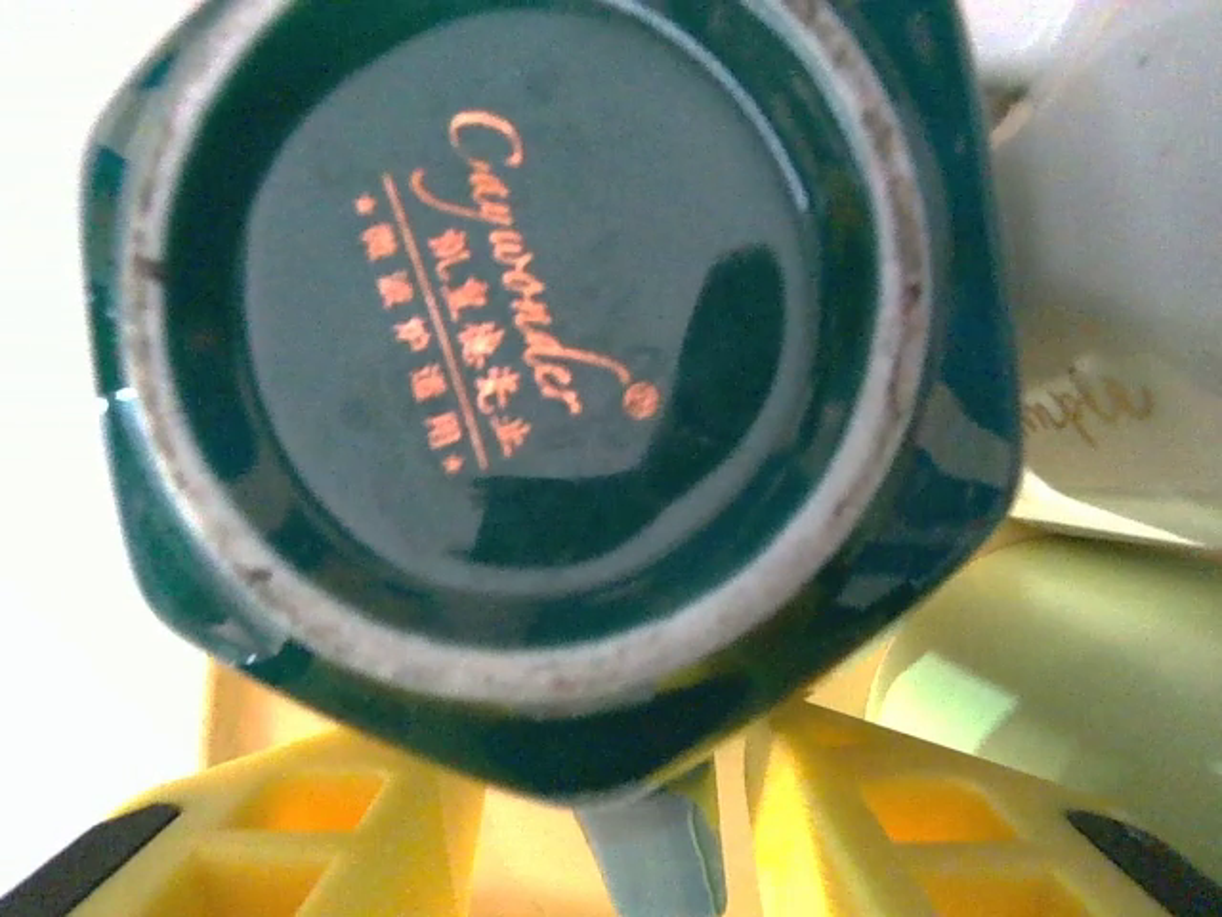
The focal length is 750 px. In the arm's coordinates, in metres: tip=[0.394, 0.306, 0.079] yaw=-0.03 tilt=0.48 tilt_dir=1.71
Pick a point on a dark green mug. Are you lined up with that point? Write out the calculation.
Dark green mug: pixel (384, 316)
Spot straight below the gripper: (618, 726)
Gap right in the picture ≈ -0.011 m
Gap up in the picture ≈ 0.042 m
Picture right, in the arm's axes = (cos(yaw), sin(yaw)) = (cos(-0.03), sin(-0.03)) = (1.000, -0.030)
Picture up, in the arm's axes = (-sin(yaw), cos(yaw)) = (0.030, 1.000)
Move = gap right · picture right + gap up · picture up = -0.011 · (1.000, -0.030) + 0.042 · (0.030, 1.000) = (-0.010, 0.042) m
Target = tip + move = (0.394, 0.306) + (-0.010, 0.042) = (0.384, 0.348) m
Length of the move = √((-0.010)² + 0.042²) = 0.043 m
Lined up (within 0.02 m)? 0.043 ≥ 0.02, so no
